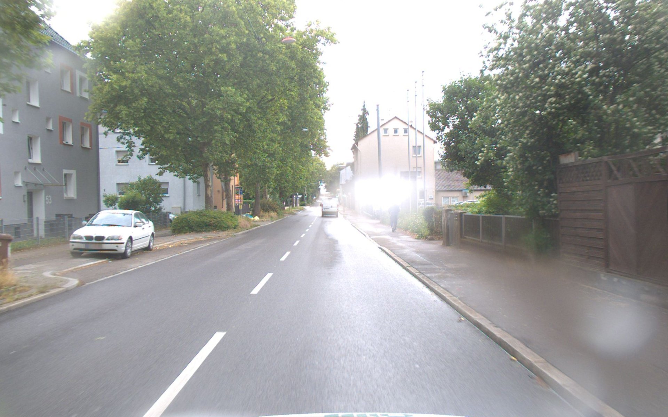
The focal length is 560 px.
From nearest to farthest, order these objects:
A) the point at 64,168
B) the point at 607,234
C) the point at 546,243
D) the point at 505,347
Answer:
1. the point at 505,347
2. the point at 607,234
3. the point at 546,243
4. the point at 64,168

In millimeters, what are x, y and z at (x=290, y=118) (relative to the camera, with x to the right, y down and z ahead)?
(-4337, -7337, 50050)

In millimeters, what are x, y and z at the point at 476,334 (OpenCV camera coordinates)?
(1634, 1471, 6715)

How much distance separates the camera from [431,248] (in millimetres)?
19071

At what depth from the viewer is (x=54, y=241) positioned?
24.4m

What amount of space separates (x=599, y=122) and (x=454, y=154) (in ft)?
23.2

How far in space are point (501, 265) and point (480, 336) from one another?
6382 millimetres

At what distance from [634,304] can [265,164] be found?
1628 inches

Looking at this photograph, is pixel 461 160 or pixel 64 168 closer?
pixel 461 160

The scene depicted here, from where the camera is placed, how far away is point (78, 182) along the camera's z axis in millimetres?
32421

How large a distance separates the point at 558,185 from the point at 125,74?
22.9m

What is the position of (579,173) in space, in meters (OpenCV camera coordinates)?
(4.29, -0.54, 10.05)

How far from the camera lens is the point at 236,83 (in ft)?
94.5

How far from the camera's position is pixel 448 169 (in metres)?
17.7

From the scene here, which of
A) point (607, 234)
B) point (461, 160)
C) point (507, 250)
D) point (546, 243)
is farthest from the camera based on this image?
point (461, 160)

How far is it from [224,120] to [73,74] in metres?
11.1

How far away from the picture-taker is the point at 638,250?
824 centimetres

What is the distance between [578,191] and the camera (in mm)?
10112

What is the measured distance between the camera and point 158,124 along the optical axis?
2708cm

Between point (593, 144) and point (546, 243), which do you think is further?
point (546, 243)

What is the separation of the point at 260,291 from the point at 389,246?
35.4ft

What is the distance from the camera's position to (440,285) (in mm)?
10431

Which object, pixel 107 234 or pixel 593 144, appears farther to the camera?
pixel 107 234
